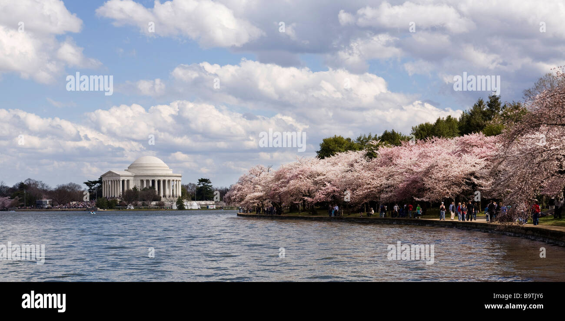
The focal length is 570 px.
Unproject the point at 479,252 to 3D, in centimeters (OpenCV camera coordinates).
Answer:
(849, 397, 2456)

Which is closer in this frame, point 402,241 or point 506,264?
point 506,264

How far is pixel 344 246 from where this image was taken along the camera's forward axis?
29.1m

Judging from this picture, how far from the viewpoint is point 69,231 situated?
173 feet

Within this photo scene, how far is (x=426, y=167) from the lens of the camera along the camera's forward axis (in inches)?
2066

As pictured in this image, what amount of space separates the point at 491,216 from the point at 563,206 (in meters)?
4.77

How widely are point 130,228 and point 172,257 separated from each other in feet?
111

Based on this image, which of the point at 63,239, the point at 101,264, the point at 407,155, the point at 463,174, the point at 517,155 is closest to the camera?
the point at 101,264

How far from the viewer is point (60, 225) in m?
67.7

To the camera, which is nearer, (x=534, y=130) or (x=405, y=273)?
(x=405, y=273)

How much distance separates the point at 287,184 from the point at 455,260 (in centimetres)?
5750

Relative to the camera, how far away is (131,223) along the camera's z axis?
2825 inches

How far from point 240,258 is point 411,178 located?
3338 cm

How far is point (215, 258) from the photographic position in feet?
83.4

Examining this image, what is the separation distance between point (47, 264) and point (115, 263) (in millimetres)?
2807

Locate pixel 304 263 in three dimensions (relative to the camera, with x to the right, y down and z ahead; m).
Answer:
(0.86, 4.08, 22.39)

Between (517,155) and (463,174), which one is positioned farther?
(463,174)

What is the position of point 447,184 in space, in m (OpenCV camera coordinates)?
(14.80, 2.16, 51.06)

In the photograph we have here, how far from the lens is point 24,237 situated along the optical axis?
43250mm

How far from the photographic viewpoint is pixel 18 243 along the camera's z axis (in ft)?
121

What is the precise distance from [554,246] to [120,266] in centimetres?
1923

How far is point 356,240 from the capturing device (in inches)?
1280

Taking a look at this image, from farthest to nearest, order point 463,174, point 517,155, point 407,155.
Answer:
point 407,155 → point 463,174 → point 517,155
